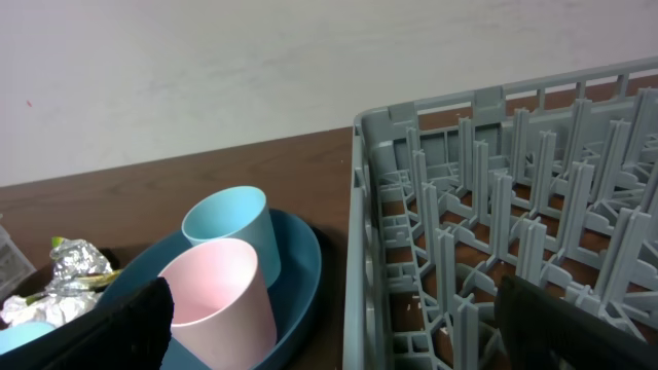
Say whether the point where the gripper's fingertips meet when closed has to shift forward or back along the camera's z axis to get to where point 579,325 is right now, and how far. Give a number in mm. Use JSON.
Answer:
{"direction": "back", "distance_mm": 29}

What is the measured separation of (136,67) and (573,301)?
67.5cm

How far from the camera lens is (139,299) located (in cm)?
7.9

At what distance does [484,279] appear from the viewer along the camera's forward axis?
0.265 metres

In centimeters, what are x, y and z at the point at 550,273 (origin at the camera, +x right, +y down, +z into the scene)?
(16.8, 6.8, 24.7)

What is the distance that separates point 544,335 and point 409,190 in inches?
12.28

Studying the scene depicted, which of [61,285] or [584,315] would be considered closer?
[584,315]

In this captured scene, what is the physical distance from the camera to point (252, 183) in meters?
0.508

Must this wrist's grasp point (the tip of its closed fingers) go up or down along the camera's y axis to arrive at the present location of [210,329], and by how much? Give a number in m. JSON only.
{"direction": "down", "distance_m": 0.050}

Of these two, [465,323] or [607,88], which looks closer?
[465,323]

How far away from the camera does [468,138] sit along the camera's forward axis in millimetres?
344

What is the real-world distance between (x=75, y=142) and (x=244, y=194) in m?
0.573

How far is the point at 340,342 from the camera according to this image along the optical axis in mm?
258

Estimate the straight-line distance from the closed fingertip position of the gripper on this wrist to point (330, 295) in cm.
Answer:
21.4

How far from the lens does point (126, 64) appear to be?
0.577m

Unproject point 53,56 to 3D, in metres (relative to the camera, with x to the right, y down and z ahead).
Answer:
(-0.478, -0.224, 0.580)

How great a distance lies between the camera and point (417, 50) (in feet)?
1.698

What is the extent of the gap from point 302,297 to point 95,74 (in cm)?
57.4

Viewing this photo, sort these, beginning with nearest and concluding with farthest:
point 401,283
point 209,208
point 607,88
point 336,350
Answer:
point 336,350
point 401,283
point 209,208
point 607,88

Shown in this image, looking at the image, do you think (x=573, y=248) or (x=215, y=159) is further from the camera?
(x=215, y=159)

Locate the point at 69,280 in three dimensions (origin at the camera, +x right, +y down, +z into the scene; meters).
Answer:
(-0.279, 0.105, 0.359)

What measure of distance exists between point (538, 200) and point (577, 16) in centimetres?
34.3

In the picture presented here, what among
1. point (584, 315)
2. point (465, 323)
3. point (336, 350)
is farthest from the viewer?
point (336, 350)

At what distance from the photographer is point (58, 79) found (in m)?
0.603

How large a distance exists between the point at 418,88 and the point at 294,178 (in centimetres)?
25.5

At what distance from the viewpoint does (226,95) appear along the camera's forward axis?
0.589 meters

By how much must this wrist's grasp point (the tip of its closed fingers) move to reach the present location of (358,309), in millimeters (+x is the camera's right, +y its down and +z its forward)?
(16, 26, 66)
